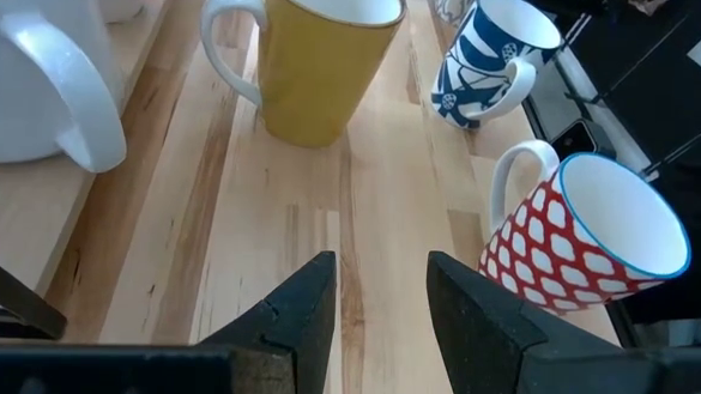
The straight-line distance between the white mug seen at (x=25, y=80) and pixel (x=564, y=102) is two hundred forty-four centimetres.
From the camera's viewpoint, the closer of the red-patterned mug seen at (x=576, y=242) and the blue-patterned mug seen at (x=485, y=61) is the red-patterned mug.
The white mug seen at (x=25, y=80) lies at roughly sixteen centimetres from the camera.
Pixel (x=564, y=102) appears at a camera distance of two hundred fifteen centimetres.
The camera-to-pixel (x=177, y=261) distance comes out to twenty-three centimetres.
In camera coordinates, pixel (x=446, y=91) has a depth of thirty-eight centimetres.
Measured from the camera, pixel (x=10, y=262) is seventeen centimetres away.
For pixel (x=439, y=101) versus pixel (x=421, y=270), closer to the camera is pixel (x=421, y=270).
